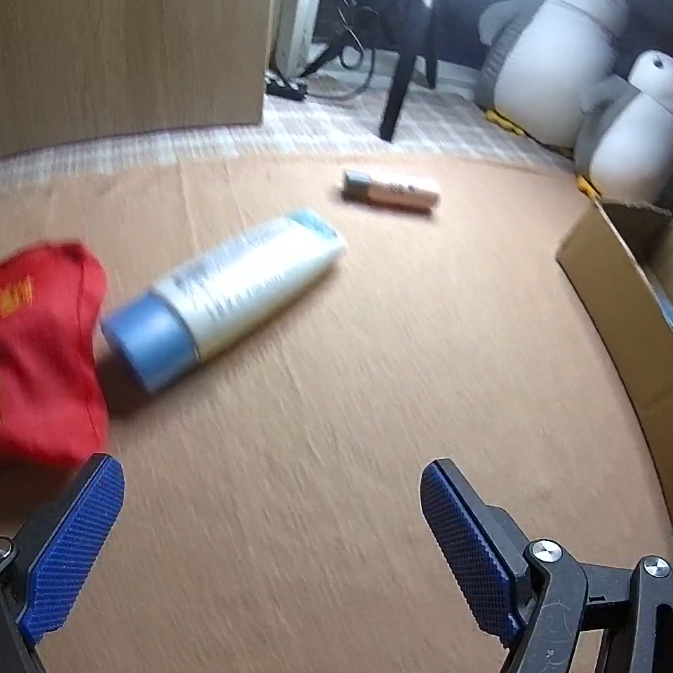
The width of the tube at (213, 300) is 4.6 centimeters.
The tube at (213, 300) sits 20.0 centimeters from the camera.
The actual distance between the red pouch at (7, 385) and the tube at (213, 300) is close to 10.1 centimeters.
